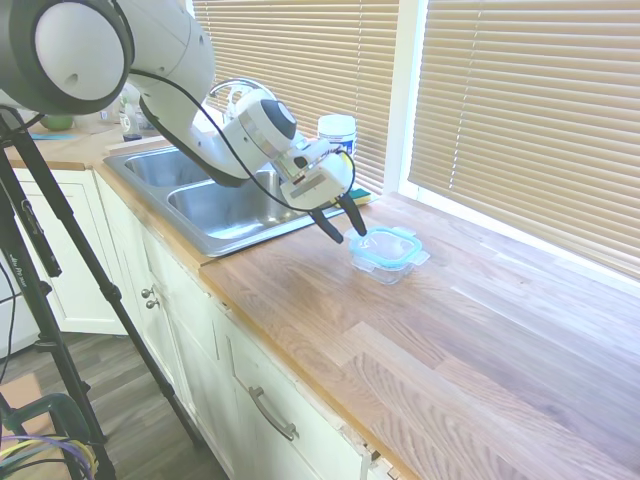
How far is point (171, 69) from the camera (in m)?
0.454
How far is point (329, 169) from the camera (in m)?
0.718
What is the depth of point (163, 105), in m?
0.507
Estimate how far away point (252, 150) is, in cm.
67.0
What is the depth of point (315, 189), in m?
0.786
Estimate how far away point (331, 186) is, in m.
0.747
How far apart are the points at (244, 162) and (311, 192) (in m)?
0.169
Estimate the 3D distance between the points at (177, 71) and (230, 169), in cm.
23.4
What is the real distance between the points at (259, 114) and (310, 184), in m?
0.186
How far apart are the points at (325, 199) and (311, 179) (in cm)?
4.8
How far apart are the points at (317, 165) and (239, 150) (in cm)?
14.3
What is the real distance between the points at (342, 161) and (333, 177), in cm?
3.9
